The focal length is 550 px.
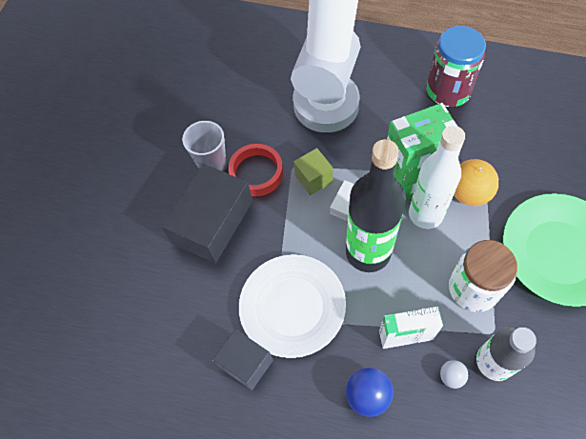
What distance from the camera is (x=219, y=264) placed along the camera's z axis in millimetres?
916

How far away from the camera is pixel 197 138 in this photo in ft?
3.15

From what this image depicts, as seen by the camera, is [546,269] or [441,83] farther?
[441,83]

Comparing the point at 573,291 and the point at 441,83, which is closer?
the point at 573,291

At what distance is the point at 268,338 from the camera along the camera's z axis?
844 mm

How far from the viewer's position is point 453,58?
0.92 m

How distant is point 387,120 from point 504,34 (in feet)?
5.07

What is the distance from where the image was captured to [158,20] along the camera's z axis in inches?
45.80

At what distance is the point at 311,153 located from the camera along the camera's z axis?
94.3cm

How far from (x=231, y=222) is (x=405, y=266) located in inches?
11.50

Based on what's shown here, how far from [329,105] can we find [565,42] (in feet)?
5.67

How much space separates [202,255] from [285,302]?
0.513 feet

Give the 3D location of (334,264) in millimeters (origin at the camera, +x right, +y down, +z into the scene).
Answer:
(69, 73, 903)

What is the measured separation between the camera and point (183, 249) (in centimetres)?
93.0

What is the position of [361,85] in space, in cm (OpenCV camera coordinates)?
(13.2, -25.9, 106.4)

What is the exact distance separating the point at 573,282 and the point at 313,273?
42.0 cm

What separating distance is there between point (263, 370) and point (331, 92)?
0.46 m

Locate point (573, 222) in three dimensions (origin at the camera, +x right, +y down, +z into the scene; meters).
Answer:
(0.473, 0.005, 0.906)

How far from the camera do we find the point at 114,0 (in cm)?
119.4

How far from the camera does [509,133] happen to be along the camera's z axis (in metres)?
1.00
